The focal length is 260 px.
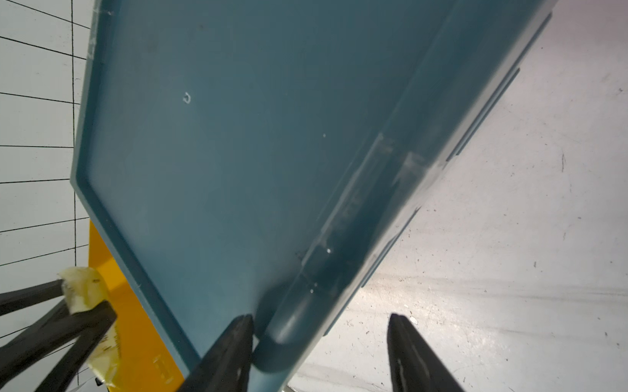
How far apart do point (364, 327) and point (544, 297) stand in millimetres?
185

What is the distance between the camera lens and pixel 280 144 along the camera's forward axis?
0.280ft

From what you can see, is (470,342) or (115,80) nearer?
(115,80)

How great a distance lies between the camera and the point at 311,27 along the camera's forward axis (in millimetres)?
74

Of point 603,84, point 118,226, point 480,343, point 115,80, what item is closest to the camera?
point 115,80

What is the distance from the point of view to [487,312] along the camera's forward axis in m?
0.247

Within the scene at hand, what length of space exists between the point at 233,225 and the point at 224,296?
1.13 inches

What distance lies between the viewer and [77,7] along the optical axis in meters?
0.487

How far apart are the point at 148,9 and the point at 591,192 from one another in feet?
1.047

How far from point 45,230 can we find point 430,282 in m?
0.714

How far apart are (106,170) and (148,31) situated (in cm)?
7.7

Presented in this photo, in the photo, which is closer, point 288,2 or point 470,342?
point 288,2

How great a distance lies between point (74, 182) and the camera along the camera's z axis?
0.554 ft

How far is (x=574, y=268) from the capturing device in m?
0.210

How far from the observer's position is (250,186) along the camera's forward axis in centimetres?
9.5

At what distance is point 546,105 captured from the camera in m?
0.207

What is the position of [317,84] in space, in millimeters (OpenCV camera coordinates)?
(1, -31, 75)

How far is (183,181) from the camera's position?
115mm

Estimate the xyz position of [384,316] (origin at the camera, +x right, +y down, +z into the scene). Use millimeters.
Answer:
(83, 131, 305)

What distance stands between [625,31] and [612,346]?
231 mm

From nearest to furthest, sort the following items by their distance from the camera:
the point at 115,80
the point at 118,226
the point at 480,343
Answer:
1. the point at 115,80
2. the point at 118,226
3. the point at 480,343

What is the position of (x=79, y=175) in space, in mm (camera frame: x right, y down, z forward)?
(-145, -13, 164)

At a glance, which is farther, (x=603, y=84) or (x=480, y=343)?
(x=480, y=343)
